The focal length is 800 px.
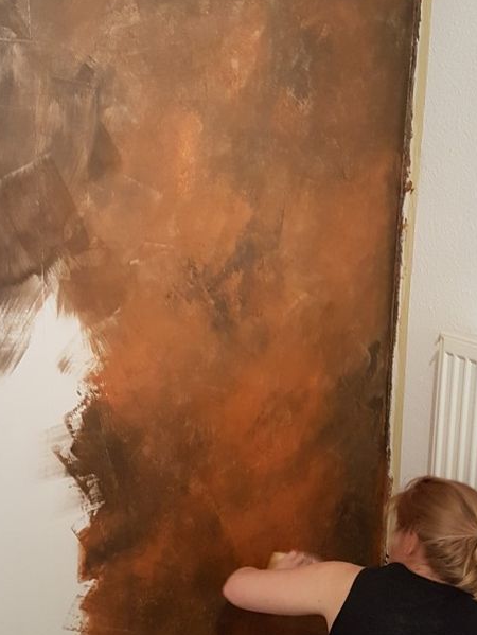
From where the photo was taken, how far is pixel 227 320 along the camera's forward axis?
1.64 m

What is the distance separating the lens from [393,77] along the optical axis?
5.75 feet

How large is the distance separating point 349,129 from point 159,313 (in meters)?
0.58

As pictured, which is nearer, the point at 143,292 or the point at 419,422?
the point at 143,292

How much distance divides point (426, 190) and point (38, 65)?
2.97ft

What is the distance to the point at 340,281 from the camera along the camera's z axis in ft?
5.84

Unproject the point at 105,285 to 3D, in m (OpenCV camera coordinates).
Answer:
(-0.25, -0.06, 1.48)

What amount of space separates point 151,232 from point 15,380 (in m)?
0.37

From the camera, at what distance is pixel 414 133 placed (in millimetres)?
1808

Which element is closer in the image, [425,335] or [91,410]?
[91,410]

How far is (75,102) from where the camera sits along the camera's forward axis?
1.39m

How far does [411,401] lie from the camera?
191 cm

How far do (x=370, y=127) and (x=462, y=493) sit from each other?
800 mm

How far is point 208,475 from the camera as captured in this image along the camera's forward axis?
169 cm

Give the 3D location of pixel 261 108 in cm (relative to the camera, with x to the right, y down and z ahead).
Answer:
(5, -42, 159)

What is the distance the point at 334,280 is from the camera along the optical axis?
1.77m

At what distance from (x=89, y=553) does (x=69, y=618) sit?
0.44 feet

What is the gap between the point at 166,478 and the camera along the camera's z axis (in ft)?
5.37

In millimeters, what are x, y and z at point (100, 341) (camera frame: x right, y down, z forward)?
(-260, 46, 1497)

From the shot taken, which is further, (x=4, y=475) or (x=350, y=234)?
(x=350, y=234)

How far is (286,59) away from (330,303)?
0.53m
